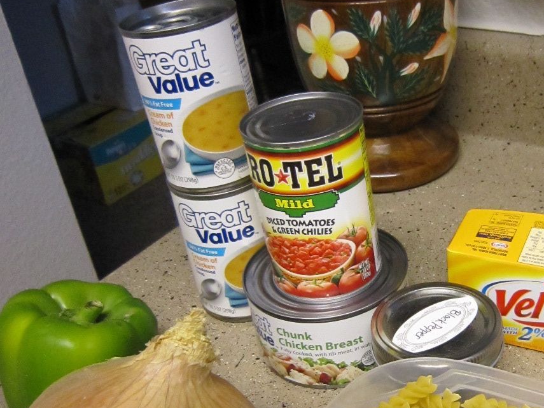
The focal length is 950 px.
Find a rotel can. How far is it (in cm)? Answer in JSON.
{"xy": [315, 193], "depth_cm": 51.1}
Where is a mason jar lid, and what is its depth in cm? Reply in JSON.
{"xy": [437, 324], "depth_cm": 53.1}
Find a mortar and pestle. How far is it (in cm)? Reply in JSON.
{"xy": [369, 13], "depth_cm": 64.2}
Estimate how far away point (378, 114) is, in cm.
69.7
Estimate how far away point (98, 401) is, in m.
0.464
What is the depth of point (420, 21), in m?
0.656
